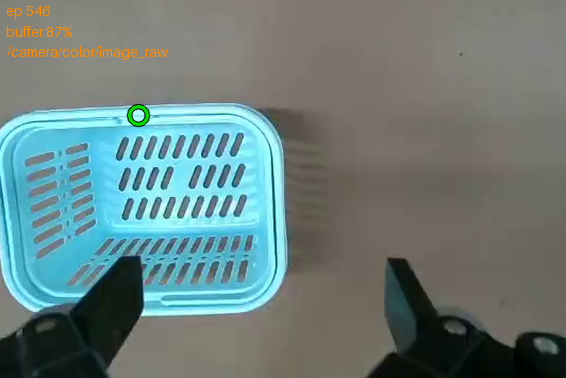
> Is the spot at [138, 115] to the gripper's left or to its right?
Left.
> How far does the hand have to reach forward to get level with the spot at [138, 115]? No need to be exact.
~11 in.
